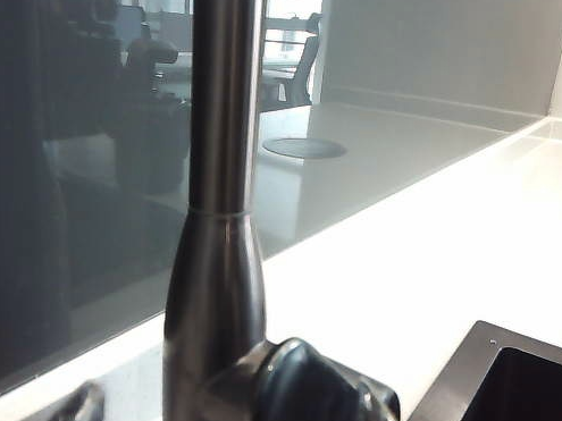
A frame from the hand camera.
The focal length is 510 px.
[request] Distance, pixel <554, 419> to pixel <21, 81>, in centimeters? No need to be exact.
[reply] 38 centimeters
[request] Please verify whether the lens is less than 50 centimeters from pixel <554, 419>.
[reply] yep
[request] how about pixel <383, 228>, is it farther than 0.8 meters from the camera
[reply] nope
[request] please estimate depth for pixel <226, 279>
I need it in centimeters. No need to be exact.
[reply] 18 centimeters
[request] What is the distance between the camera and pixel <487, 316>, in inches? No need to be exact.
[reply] 16 inches
